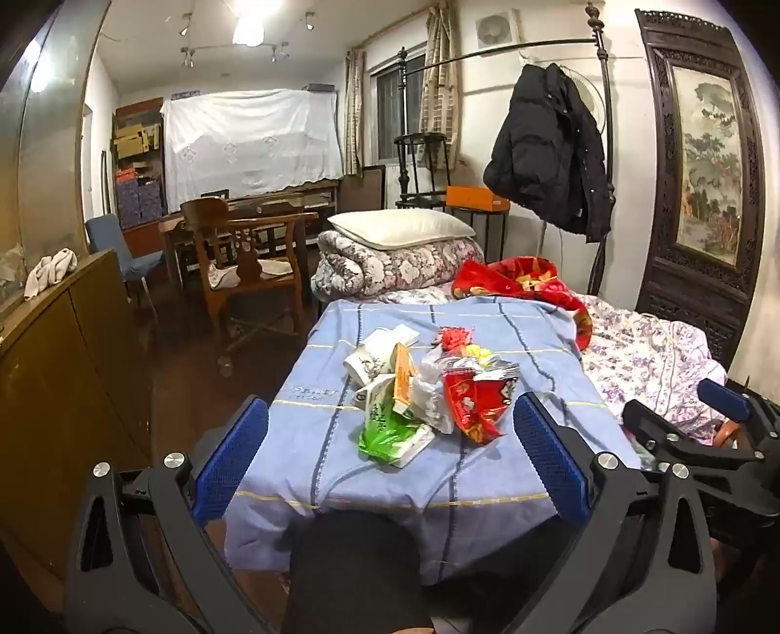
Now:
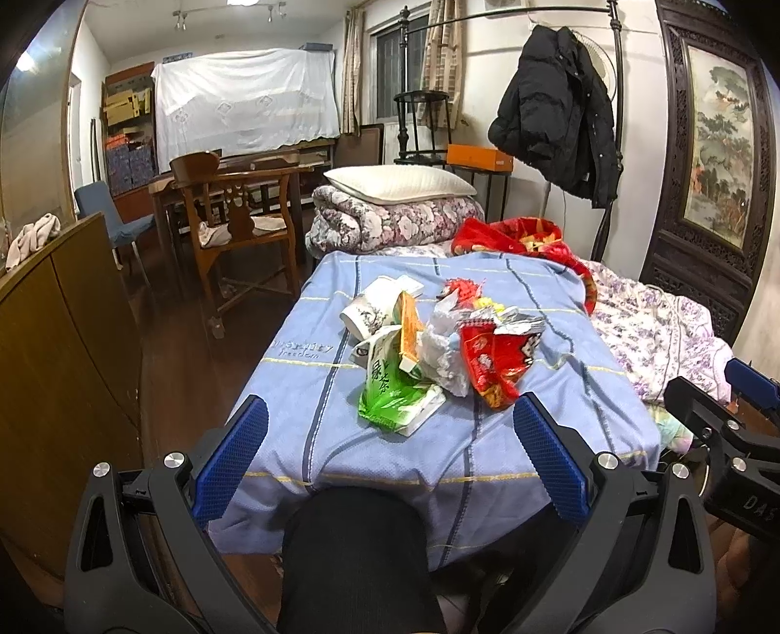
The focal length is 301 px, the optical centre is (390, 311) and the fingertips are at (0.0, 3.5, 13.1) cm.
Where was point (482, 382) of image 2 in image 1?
[466, 421]
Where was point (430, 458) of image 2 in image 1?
[420, 486]
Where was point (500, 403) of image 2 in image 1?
[482, 438]
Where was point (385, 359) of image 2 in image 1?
[381, 402]
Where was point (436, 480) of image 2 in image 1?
[424, 504]
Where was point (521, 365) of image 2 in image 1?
[500, 405]
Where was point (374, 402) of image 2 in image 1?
[372, 439]
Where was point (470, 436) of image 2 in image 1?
[455, 467]
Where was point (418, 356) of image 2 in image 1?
[409, 400]
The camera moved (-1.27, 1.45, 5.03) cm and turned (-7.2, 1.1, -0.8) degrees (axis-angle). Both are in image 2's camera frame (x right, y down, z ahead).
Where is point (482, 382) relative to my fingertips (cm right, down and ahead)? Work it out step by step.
Same point in image 1: (466, 421)
Lens distortion: small
Corrected for the turn = (466, 421) rotated by (7.2, -1.1, 0.8) degrees = (456, 380)
Parallax in x = 456 - 482 = -26 px
Pixels from centre = 456 - 390 = 66 px
Depth = (focal length · move right - pixels from centre · move ahead) / parallax = (301 · (-1.27) - 66 · 5.03) / (-26) = (-382.27 - 331.98) / (-26) = -714.25 / (-26) = 27.5 cm
Right of the camera ≈ 8.8 cm
Down from the camera ≈ 6.8 cm
From the fingertips = (right, down, depth) - fingertips = (8.8, 6.8, 27.5) - (0.0, 3.5, 13.1) = (8.8, 3.3, 14.4) cm
Is that point where the fingertips would close? no
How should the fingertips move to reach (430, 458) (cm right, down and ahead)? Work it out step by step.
Same point in image 1: (420, 486)
Lens distortion: too large to triangulate
Estimated depth ≈ 24.3 cm
Right of the camera ≈ 3.5 cm
Down from the camera ≈ 13.0 cm
From the fingertips = (right, down, depth) - fingertips = (3.5, 13.0, 24.3) - (0.0, 3.5, 13.1) = (3.5, 9.5, 11.2) cm
Is that point where the fingertips would close? no
